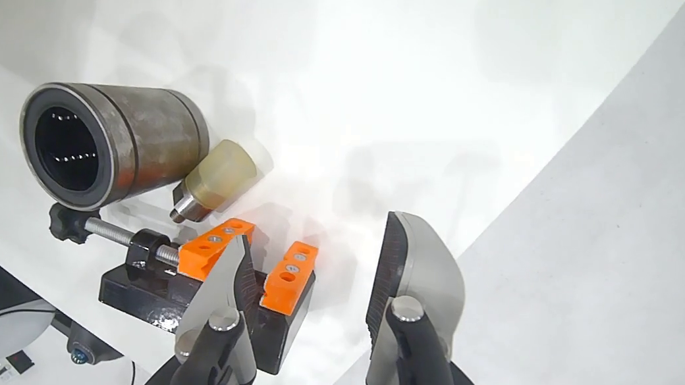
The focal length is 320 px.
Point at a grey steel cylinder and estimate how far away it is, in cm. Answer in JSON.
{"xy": [98, 145], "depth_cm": 11.9}
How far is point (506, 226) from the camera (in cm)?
72.9
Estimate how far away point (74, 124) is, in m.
0.140
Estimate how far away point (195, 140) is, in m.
0.170
